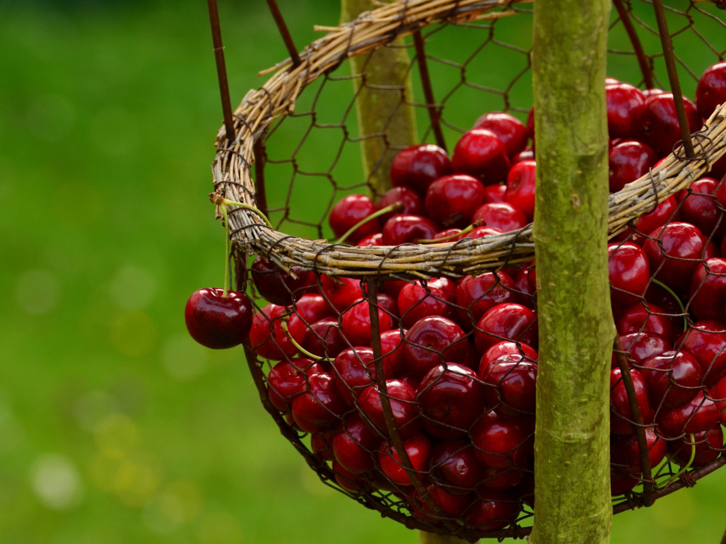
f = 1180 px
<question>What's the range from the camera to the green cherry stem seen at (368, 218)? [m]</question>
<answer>That's 0.491 metres.</answer>
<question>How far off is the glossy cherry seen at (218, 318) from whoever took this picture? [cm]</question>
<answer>Looks like 41.1 centimetres.</answer>
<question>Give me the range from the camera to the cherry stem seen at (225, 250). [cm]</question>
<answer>It's roughly 40.8 centimetres from the lens.</answer>
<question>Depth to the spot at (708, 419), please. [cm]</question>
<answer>About 40.1 centimetres from the camera.</answer>
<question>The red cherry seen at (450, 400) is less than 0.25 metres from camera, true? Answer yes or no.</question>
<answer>No</answer>
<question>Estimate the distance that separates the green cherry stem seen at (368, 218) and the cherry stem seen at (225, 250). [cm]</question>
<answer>roughly 9.8 centimetres</answer>
